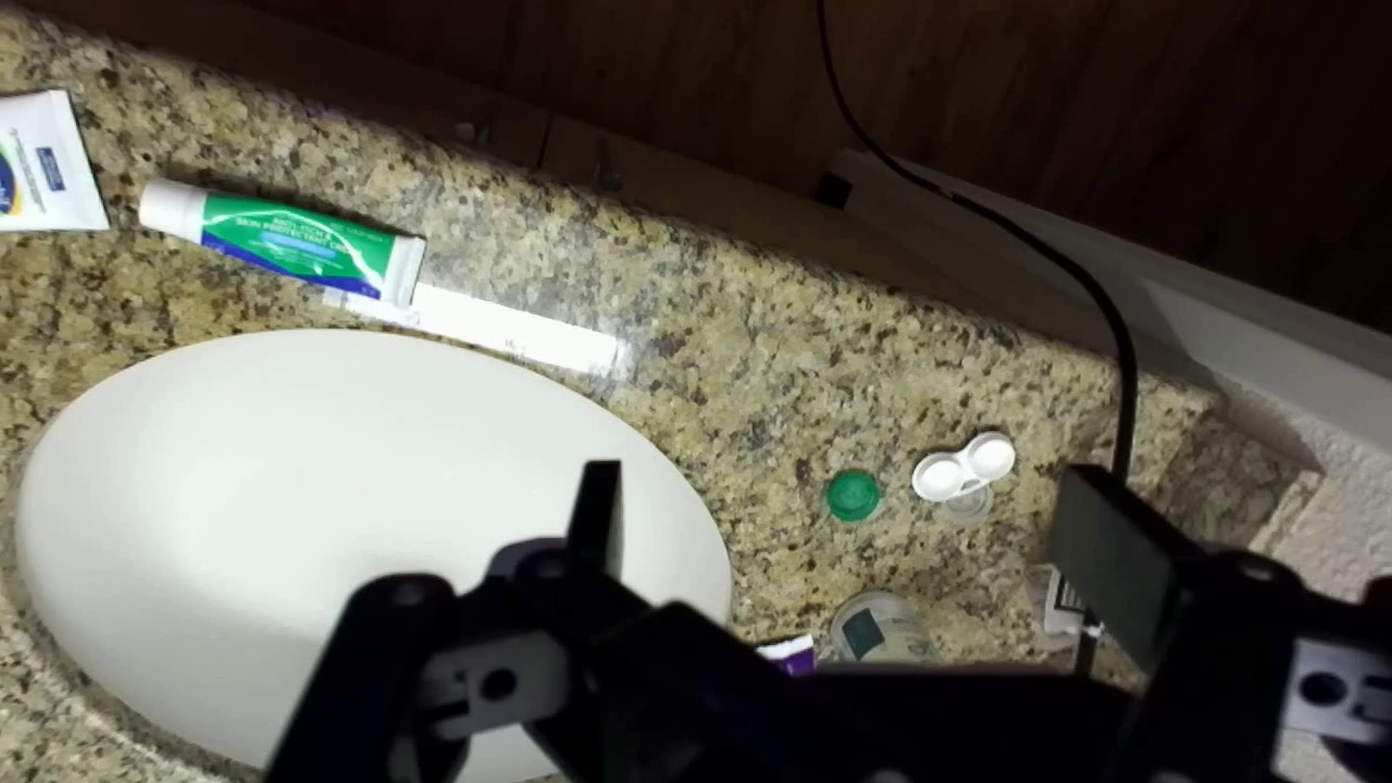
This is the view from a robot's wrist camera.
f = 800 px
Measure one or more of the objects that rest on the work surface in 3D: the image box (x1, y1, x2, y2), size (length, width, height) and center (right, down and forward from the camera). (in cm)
green ointment tube: [139, 179, 425, 307]; [11.6, 3.2, 2.3]; [-18.8, -7.4, 37.0] cm

